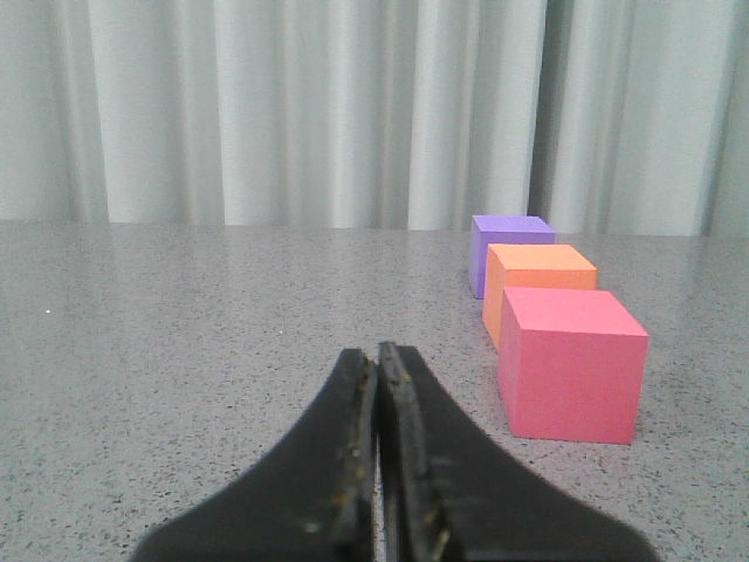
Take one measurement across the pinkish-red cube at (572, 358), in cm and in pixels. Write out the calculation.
Real size ≈ 8.2 cm
Edges: (567, 440), (577, 290)
Size in pixels = sqrt((577 - 567)^2 + (440 - 290)^2) = 150 px
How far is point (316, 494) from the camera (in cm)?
6.6
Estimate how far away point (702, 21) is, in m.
0.65
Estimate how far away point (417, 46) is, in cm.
66.7
